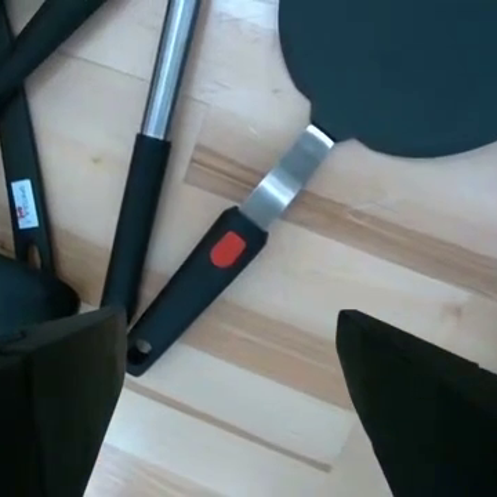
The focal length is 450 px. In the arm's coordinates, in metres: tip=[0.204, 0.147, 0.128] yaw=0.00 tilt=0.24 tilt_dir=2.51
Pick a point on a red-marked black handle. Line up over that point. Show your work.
Red-marked black handle: pixel (234, 242)
Spot straight below the gripper: (262, 236)
Error right in the image ≈ -0.014 m
Error up in the image ≈ -0.003 m
Image right, in the arm's axes = (cos(yaw), sin(yaw)) = (cos(0.00), sin(0.00)) = (1.000, 0.000)
Image up, in the arm's axes = (-sin(yaw), cos(yaw)) = (0.000, 1.000)
Move = error right × image right + error up × image up = -0.014 × (1.000, 0.000) + (-0.003) × (0.000, 1.000) = (-0.014, -0.003) m
Goal = tip + move = (0.204, 0.147) + (-0.014, -0.003) = (0.190, 0.144) m
Length of the move = √((-0.014)² + (-0.003)²) = 0.014 m
Already lined up (within 0.02 m)? 0.014 < 0.02, so yes
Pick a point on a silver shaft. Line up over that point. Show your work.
Silver shaft: pixel (289, 177)
Spot straight below the gripper: (262, 236)
Error right in the image ≈ 0.012 m
Error up in the image ≈ 0.029 m
Image right, in the arm's axes = (cos(yaw), sin(yaw)) = (cos(0.00), sin(0.00)) = (1.000, 0.000)
Image up, in the arm's axes = (-sin(yaw), cos(yaw)) = (0.000, 1.000)
Move = error right × image right + error up × image up = 0.012 × (1.000, 0.000) + 0.029 × (0.000, 1.000) = (0.012, 0.029) m
Goal = tip + move = (0.204, 0.147) + (0.012, 0.029) = (0.216, 0.176) m
Length of the move = √(0.012² + 0.029²) = 0.031 m
Already lined up (within 0.02 m)? 0.031 ≥ 0.02, so no
